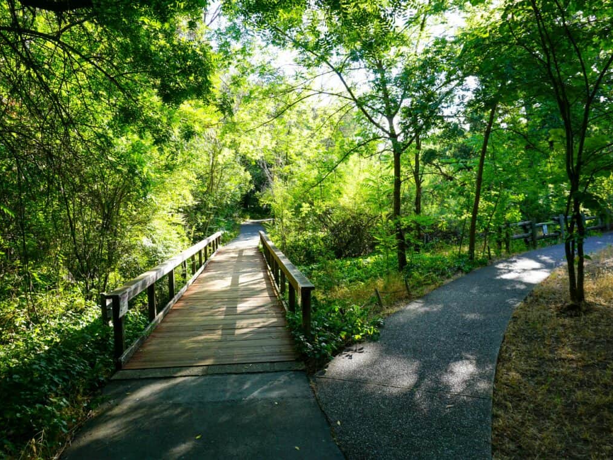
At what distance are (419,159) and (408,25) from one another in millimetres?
4898

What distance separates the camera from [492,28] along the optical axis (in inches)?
227

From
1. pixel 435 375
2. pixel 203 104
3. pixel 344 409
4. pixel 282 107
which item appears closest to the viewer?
pixel 344 409

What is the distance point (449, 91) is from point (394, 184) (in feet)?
12.6

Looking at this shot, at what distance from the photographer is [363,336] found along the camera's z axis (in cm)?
506

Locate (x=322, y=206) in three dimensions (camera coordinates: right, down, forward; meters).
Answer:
(0.58, -0.86, 13.66)

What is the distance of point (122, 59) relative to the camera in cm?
487

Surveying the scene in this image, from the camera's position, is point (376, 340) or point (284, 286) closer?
point (376, 340)

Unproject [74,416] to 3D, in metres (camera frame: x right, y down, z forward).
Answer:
(-1.92, 1.54, 3.05)

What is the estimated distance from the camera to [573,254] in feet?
16.5

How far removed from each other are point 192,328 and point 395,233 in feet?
19.5

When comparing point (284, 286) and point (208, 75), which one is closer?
point (208, 75)

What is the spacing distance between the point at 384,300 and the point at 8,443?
5.88m

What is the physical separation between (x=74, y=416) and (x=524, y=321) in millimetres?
5535

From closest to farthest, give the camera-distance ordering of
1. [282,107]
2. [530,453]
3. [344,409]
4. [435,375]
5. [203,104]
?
[530,453], [344,409], [435,375], [203,104], [282,107]

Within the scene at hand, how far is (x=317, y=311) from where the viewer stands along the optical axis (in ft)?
18.3

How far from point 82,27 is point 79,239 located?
3.86 m

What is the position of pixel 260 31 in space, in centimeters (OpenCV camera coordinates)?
(-104, -446, 833)

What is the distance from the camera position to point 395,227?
9611 millimetres

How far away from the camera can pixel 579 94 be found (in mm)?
5106

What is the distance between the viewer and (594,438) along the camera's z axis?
2.76 metres

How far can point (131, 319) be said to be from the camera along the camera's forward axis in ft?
19.3

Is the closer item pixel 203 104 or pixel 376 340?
pixel 376 340
